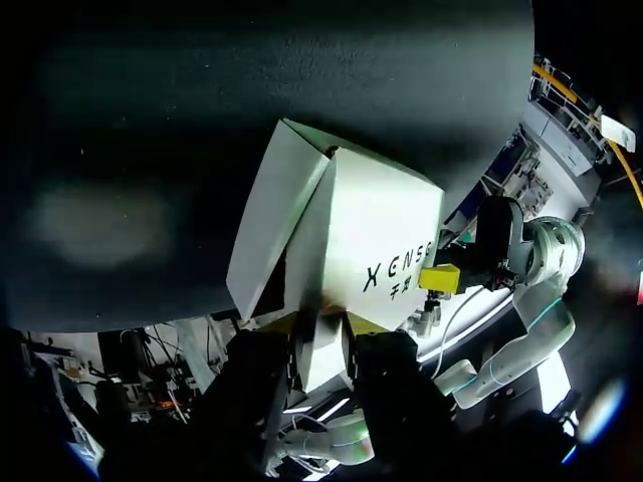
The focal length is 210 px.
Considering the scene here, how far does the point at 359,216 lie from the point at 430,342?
4.844 meters

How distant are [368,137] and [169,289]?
192 mm

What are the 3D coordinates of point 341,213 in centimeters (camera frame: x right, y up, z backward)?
(0.8, 1.0, -9.2)

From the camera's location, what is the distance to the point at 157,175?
2.91 inches

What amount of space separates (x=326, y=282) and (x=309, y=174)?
0.165ft

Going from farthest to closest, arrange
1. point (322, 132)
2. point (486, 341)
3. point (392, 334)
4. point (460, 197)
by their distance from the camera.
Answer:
point (486, 341), point (460, 197), point (322, 132), point (392, 334)

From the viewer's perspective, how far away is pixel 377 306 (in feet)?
0.492

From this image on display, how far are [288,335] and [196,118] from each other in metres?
0.102

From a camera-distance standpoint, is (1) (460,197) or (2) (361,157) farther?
(1) (460,197)

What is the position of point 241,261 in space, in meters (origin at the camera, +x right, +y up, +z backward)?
(-0.052, -0.016, -0.129)

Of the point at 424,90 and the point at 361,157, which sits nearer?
the point at 361,157

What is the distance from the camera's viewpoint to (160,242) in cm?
10.1

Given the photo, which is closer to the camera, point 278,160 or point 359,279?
point 278,160

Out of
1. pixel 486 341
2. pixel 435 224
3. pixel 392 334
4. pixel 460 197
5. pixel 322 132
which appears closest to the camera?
pixel 392 334

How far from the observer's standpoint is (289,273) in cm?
11.2

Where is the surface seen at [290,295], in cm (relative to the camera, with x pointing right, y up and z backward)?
(-1.8, -3.4, -11.5)

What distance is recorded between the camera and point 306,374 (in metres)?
0.112

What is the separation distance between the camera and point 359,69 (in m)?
0.089

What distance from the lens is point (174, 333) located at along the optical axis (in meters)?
1.251

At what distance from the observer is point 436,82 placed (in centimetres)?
12.2

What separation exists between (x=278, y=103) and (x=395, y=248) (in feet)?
0.379

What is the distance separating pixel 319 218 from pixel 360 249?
0.032 m

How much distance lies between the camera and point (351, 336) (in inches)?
3.45
